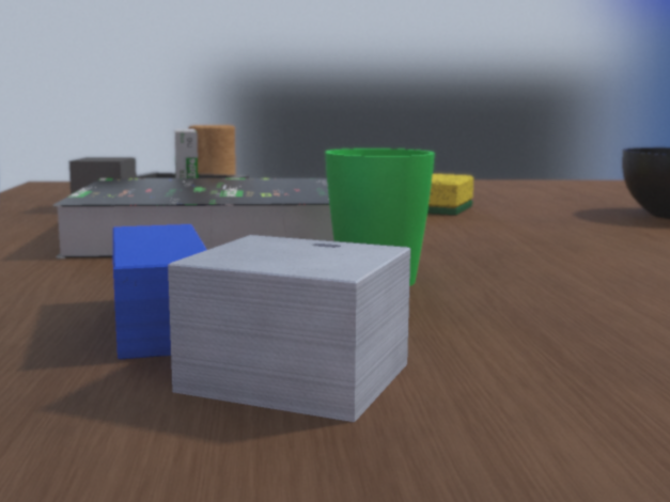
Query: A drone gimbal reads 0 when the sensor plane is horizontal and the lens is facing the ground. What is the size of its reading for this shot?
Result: ~79 deg.
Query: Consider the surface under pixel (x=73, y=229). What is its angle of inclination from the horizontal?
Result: ~90 deg.
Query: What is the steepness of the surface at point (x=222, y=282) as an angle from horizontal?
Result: ~90 deg.
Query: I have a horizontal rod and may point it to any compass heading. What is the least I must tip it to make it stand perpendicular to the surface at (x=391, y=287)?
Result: ~0 deg.
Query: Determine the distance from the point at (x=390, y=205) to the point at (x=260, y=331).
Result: ~0.148 meters.
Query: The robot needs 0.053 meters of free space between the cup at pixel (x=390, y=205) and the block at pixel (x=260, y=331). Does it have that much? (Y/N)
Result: Y.
